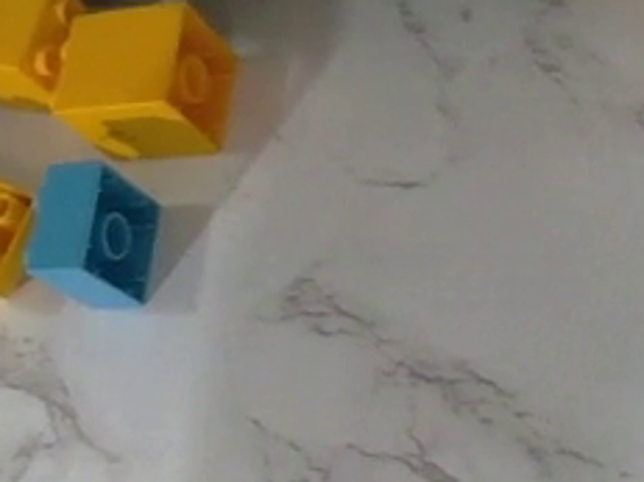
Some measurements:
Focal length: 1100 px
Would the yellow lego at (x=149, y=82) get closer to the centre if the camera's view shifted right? No
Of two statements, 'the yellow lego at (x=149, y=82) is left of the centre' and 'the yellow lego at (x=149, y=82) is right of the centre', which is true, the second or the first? The first
